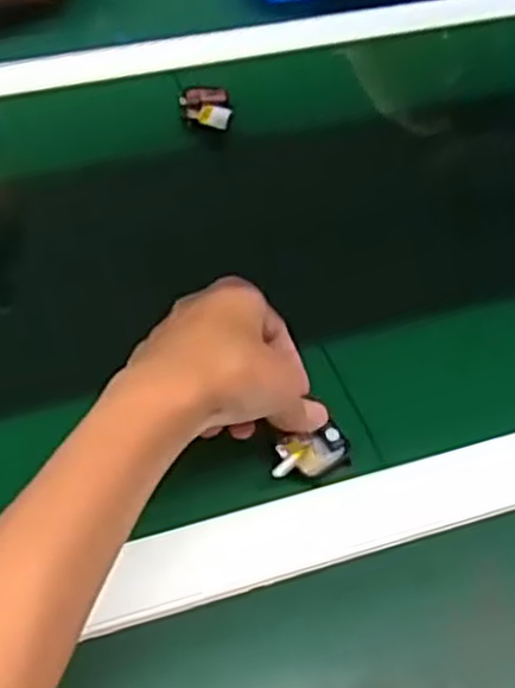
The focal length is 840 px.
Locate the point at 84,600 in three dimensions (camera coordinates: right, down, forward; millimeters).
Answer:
(-61, 90, 287)

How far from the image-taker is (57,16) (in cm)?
76.6

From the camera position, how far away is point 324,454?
454 millimetres

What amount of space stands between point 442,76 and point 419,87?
0.03 m

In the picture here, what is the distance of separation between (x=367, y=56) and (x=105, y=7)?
1.046 feet

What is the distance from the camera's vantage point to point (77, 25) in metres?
0.76

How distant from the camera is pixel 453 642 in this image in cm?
39.1

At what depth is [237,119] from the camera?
977 millimetres

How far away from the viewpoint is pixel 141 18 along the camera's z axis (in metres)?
0.77

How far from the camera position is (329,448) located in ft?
1.50

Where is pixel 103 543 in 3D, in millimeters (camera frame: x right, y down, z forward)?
(-55, 71, 291)

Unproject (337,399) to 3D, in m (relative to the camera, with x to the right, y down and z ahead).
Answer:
(0.045, 0.032, 0.485)

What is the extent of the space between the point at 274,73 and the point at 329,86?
66 mm

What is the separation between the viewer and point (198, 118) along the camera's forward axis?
63.1cm

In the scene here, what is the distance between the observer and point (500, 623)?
397 millimetres

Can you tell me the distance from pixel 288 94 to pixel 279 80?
0.071ft
